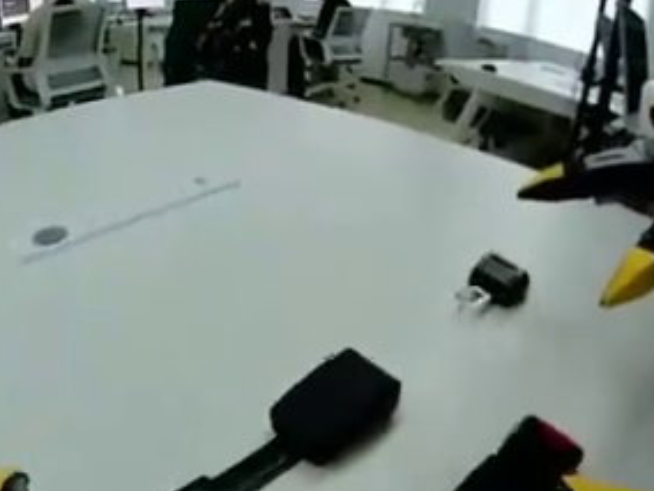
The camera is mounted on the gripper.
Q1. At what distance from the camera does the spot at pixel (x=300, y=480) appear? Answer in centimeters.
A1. 25.3 centimetres.

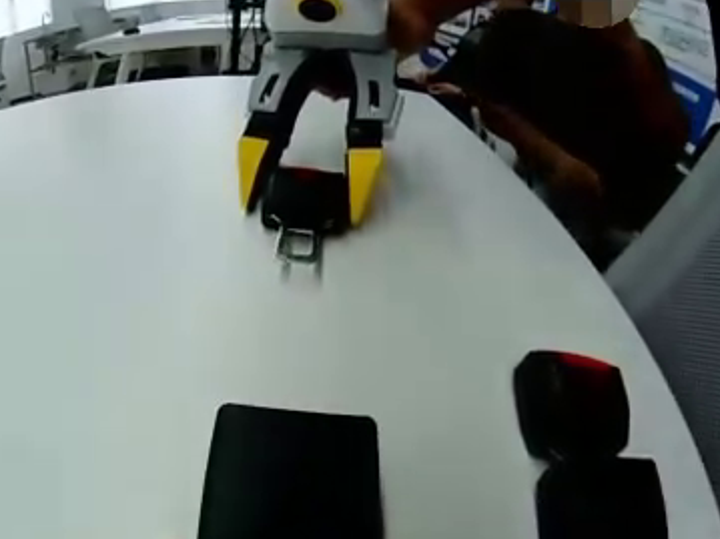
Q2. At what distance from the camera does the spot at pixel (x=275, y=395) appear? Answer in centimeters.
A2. 15.5 centimetres.

